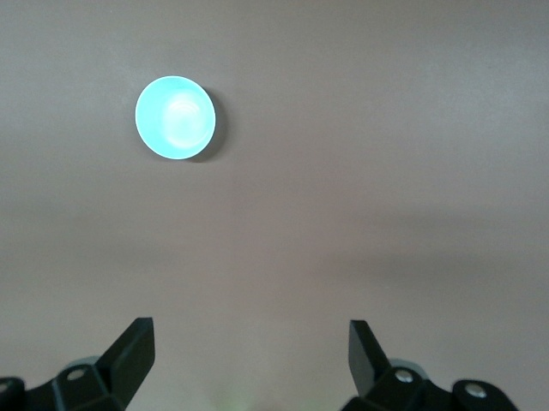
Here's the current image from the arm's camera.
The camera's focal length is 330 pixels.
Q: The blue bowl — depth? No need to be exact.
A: approx. 519 mm
